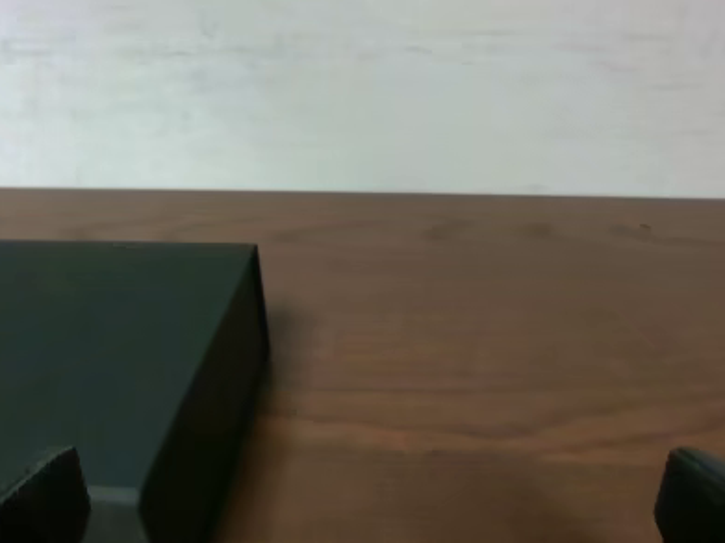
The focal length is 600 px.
### Roughly how far is the spot at pixel (258,60) from the spot at pixel (164,540) in the actual scene?
45.6 cm.

### Estimate how far from the lens the spot at pixel (546,199) is.
59.5 cm.

### The spot at pixel (254,328) from the spot at pixel (6,330), distance?
12.4 cm.

